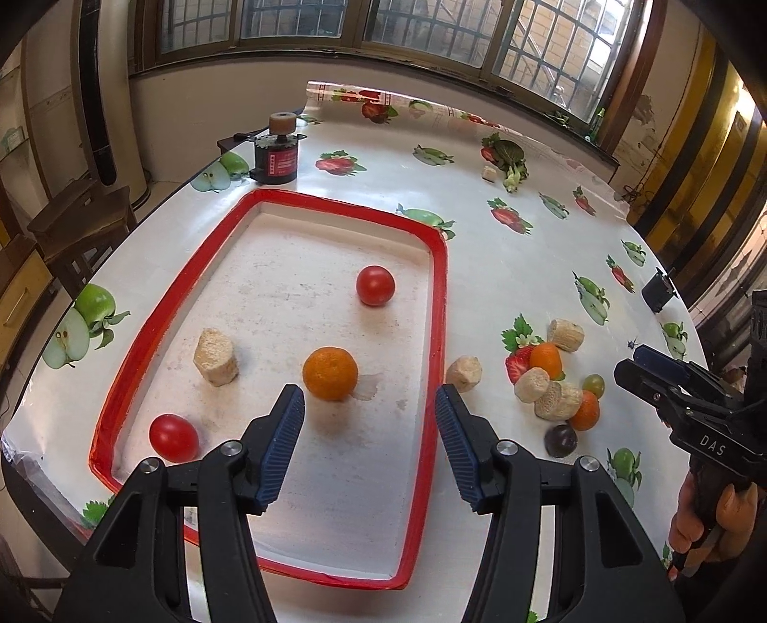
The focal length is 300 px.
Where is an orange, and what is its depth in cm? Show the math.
Position in the image: (331, 373)
Opposite edges: (302, 373), (357, 373)
Span in pixels = 357 - 302 = 55 px
Actual span ≈ 3.4 cm
Distance = focal length * actual span / span in pixels = 300 * 3.4 / 55 = 18.5 cm
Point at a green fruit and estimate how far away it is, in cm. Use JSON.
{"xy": [595, 384], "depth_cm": 21.6}
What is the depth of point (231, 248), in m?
0.258
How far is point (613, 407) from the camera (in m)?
0.226
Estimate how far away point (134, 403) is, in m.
0.152
